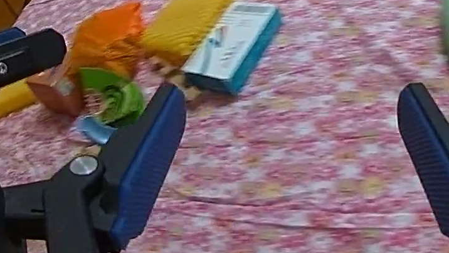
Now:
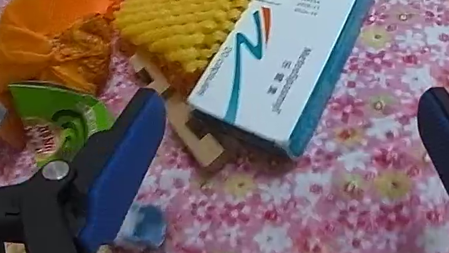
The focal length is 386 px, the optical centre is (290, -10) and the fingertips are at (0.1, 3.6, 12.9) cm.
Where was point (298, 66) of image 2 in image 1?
[237, 49]
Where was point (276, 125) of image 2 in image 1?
[223, 73]
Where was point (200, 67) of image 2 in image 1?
[188, 53]
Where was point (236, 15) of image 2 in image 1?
[208, 29]
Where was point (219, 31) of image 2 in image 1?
[199, 37]
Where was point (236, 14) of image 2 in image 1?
[208, 29]
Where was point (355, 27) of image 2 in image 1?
[270, 33]
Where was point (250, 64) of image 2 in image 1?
[214, 50]
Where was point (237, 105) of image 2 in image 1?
[206, 68]
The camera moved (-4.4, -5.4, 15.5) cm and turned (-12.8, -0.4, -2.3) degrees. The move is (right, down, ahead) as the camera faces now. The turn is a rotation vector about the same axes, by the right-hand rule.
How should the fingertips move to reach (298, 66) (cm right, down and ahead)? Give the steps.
Same point in image 1: (237, 49)
Lens distortion: small
With the camera's turn undone = (237, 49) rotated by (12.8, 0.4, 2.3) degrees = (240, -40)
Shift in y = -40 - 66 = -106 px
Pixels from centre = -40 - (-10) = -30 px
Depth = (focal length × move down - pixels from centre × move ahead) / shift = (386 × (-5.4) - (-30) × 15.5) / (-106) = (-2084.4 - (-465)) / (-106) = -1619.4 / (-106) = 15.3 cm
Right of the camera = (x - centre x) × depth / focal length = (298 - 290) × 15.3 / 386 = 0.3 cm
Down from the camera = (y - centre y) × depth / focal length = (66 - (-10)) × 15.3 / 386 = 3.0 cm
Offset = (right, down, depth) - fingertips = (0.3, 3.0, 15.3) - (0.1, 3.6, 12.9) = (0.2, -0.6, 2.4) cm
Between the fingers? no
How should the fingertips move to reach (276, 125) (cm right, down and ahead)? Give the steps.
Same point in image 1: (223, 73)
Lens distortion: small
With the camera's turn undone = (223, 73) rotated by (12.8, 0.4, 2.3) degrees = (226, -17)
Shift in y = -17 - 125 = -142 px
Pixels from centre = -17 - (-10) = -7 px
Depth = (focal length × move down - pixels from centre × move ahead) / shift = (386 × (-5.4) - (-7) × 15.5) / (-142) = (-2084.4 - (-108.5)) / (-142) = -1975.9 / (-142) = 13.9 cm
Right of the camera ≈ -0.5 cm
Down from the camera ≈ 5.1 cm
Offset = (right, down, depth) - fingertips = (-0.5, 5.1, 13.9) - (0.1, 3.6, 12.9) = (-0.6, 1.5, 1.0) cm
Between the fingers? maybe
